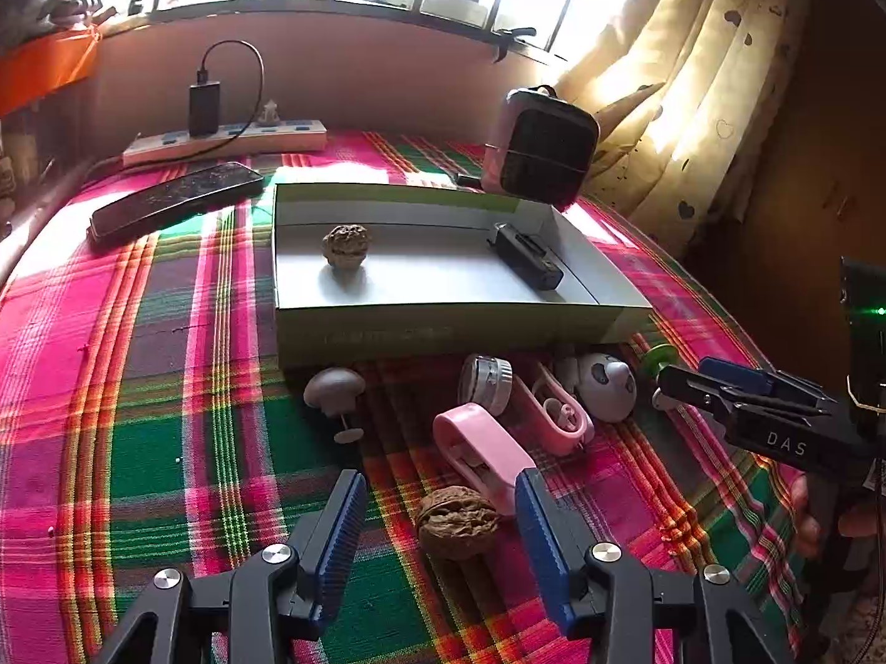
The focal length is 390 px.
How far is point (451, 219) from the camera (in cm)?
29.8
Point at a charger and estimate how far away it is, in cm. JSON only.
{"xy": [204, 110], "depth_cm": 29.9}
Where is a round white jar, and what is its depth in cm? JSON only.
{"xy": [488, 378], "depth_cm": 16.8}
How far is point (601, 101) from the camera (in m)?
0.513
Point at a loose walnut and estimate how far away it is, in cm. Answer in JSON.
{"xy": [456, 522], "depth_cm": 12.2}
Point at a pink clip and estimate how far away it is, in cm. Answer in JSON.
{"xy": [484, 457], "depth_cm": 14.1}
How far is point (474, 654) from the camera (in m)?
0.112
